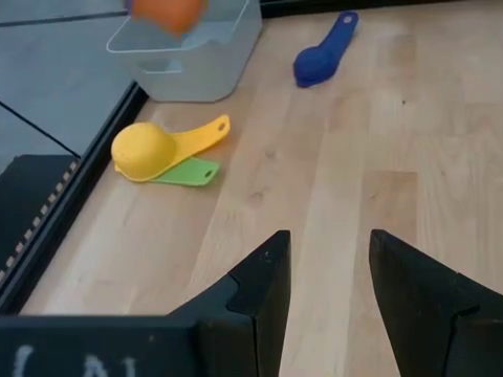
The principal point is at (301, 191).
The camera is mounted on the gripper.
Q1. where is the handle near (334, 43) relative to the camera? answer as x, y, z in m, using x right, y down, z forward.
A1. (0.041, -0.185, 0.422)

